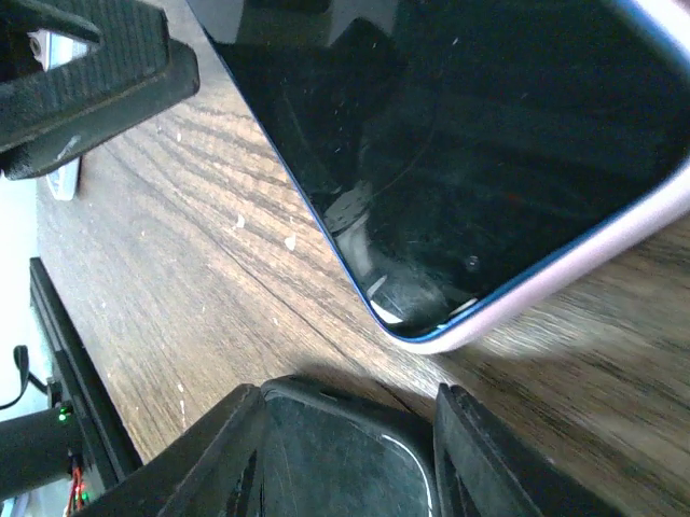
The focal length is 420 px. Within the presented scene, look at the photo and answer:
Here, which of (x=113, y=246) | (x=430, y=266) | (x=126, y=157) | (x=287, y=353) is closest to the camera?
(x=430, y=266)

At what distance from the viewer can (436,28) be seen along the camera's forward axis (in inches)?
3.24

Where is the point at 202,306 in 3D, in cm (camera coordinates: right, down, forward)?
(-6.6, 2.2, 19.6)

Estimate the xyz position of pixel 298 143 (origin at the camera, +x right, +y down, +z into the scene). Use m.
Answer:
(-0.012, -0.031, 0.114)

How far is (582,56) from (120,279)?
0.966 feet

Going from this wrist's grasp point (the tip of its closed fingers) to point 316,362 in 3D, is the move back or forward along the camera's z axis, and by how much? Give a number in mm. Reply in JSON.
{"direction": "forward", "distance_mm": 43}

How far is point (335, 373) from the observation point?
131 mm

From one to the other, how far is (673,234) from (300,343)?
4.22 inches

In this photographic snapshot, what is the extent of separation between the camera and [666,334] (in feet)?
0.230

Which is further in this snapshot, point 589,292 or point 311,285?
point 311,285

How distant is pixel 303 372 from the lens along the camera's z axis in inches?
5.64

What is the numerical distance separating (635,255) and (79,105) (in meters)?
0.126

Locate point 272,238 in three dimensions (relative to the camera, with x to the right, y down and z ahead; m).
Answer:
(-0.025, -0.007, 0.152)

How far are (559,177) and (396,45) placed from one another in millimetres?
45

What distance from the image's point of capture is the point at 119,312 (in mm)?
293

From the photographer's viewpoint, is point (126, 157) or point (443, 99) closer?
point (443, 99)

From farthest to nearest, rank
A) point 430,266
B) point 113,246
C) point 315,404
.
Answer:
point 113,246, point 315,404, point 430,266

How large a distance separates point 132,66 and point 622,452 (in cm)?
13.6

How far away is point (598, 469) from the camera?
0.259 feet

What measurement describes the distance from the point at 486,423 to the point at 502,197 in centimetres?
4.0

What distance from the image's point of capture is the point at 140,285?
0.840 feet

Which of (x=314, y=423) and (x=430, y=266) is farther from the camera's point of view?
(x=314, y=423)

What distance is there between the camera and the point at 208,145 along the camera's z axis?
0.181m

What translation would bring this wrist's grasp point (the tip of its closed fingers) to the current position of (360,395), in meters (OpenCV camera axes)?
(0.004, 0.006, 0.029)

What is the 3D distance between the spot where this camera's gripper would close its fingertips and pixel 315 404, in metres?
0.029

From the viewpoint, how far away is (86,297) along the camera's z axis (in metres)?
0.356

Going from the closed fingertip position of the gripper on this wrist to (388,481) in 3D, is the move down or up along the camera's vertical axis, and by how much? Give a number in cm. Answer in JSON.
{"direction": "down", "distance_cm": 2.1}
